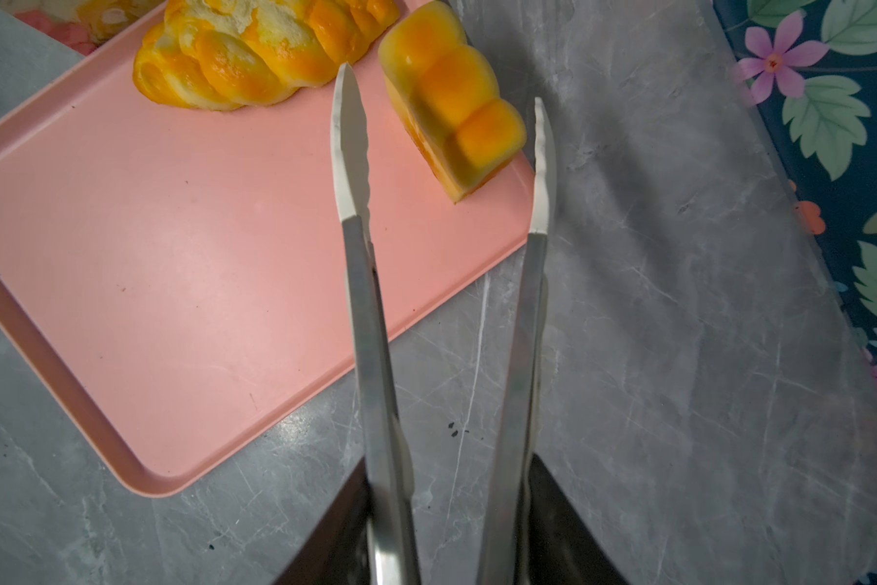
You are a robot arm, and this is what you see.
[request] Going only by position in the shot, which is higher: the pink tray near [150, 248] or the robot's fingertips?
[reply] the pink tray near [150, 248]
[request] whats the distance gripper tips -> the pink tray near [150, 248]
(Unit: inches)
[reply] 10.9
